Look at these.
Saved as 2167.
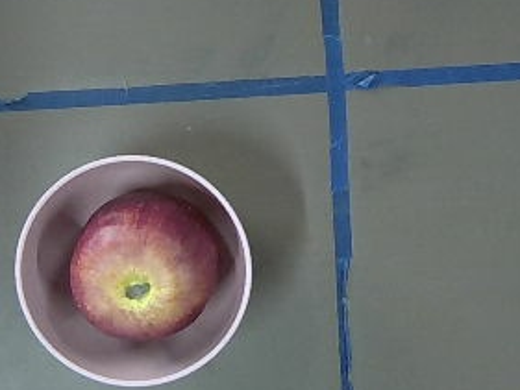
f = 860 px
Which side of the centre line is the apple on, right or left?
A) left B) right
A) left
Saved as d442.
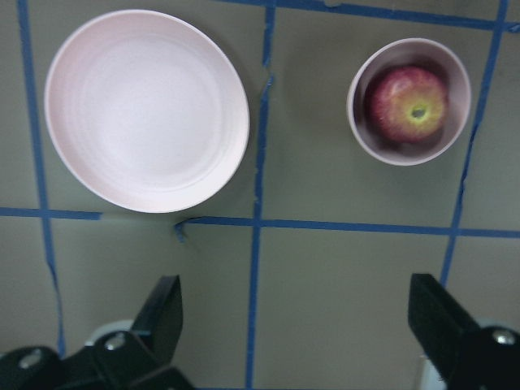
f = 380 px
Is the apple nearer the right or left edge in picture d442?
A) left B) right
B) right
